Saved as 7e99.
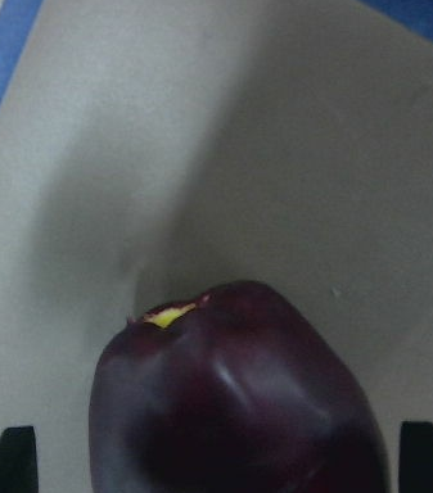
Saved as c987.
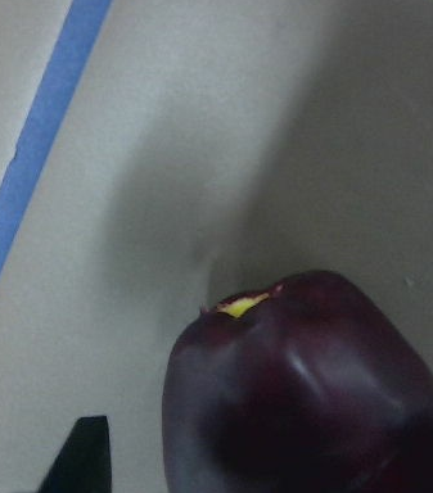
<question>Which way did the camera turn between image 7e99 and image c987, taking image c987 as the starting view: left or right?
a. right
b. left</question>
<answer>a.</answer>
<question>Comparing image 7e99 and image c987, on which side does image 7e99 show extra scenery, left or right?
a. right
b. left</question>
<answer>a.</answer>
